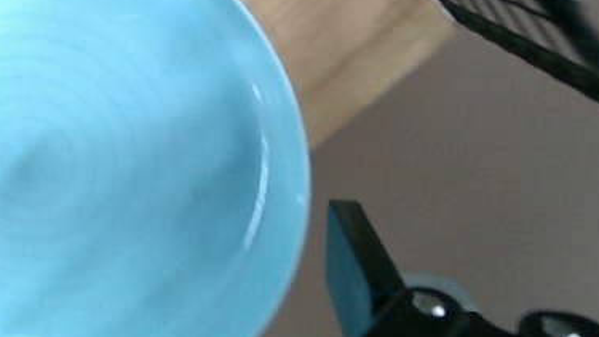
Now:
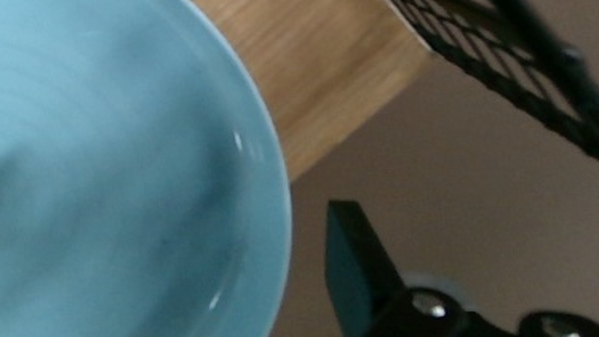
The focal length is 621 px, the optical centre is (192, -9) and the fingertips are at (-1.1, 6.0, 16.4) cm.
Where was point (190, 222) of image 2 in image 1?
[215, 184]
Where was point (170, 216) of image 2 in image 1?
[194, 181]
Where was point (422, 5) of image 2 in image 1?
out of view
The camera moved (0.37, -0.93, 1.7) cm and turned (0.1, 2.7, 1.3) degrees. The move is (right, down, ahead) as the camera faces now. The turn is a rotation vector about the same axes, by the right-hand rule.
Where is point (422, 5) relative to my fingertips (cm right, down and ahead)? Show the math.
Match in image 1: out of view, so can't triangulate
Estimated depth ≈ 15.5 cm
Right of the camera = (x - centre x) × depth / focal length = (422 - 192) × 15.5 / 621 = 5.7 cm
Down from the camera = (y - centre y) × depth / focal length = (5 - (-9)) × 15.5 / 621 = 0.3 cm
From the fingertips = (right, down, depth) - fingertips = (5.7, 0.3, 15.5) - (-1.1, 6.0, 16.4) = (6.8, -5.7, -0.9) cm
If I closed now, would that point be between the fingertips? no
